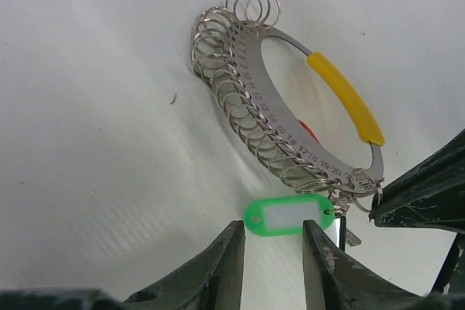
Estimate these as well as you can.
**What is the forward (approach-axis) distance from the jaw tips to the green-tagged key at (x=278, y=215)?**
Along where the gripper points, the separation between its tips and the green-tagged key at (x=278, y=215) is 0.018 m.

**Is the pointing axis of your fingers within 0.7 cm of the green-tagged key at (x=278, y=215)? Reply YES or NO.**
NO

